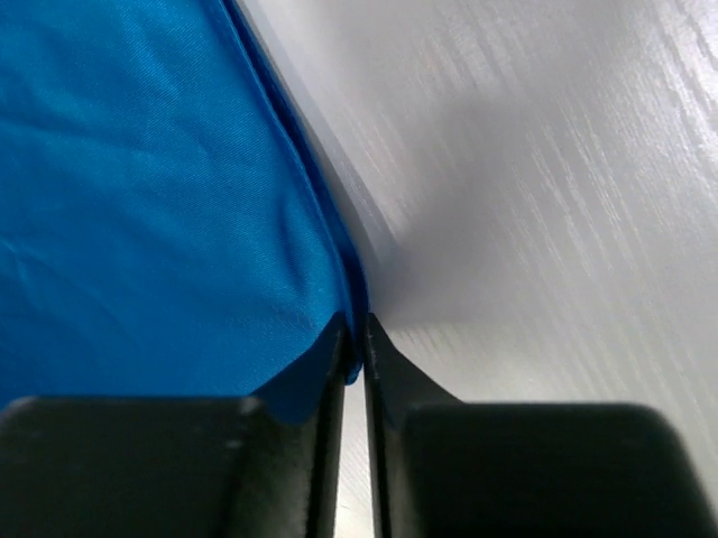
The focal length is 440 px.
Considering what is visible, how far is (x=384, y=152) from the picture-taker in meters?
0.12

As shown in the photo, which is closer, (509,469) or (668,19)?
(509,469)

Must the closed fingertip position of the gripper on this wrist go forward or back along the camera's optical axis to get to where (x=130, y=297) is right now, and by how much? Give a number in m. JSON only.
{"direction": "forward", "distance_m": 0.041}

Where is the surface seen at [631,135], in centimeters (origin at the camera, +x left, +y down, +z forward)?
(-6.2, -3.1, 10.0)

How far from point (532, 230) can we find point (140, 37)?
13.0cm

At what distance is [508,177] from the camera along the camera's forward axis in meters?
0.12

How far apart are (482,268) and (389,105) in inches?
2.11

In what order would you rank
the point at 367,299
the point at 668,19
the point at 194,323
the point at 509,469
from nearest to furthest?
1. the point at 509,469
2. the point at 668,19
3. the point at 367,299
4. the point at 194,323

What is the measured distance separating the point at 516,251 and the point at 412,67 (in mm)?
57

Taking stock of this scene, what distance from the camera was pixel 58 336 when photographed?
0.737ft

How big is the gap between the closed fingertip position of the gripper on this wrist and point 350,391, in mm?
41

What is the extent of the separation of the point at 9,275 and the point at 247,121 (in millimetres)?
167

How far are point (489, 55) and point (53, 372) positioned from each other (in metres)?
0.27

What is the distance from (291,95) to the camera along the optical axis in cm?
12.8

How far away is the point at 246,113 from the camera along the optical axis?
13.3 centimetres

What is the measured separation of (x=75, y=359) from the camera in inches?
8.97

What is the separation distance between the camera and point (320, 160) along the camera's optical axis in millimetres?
134

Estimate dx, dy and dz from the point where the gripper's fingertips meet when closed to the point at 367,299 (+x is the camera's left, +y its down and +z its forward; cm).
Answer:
(-0.5, -0.7, 0.1)

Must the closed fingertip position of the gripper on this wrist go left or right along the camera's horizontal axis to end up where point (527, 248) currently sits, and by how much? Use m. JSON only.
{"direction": "right", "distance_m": 0.049}

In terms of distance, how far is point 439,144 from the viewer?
118mm

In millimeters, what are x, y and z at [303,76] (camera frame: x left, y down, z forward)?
(16, -54, 123)

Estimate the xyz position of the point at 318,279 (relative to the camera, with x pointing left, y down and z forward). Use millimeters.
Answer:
(14, 4, 149)

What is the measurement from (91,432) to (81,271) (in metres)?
0.19

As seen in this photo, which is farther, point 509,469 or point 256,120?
point 256,120

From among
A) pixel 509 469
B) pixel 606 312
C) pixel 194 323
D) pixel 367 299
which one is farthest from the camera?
pixel 194 323

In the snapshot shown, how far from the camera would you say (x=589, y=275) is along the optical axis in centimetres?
11.9

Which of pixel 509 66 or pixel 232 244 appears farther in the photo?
pixel 232 244
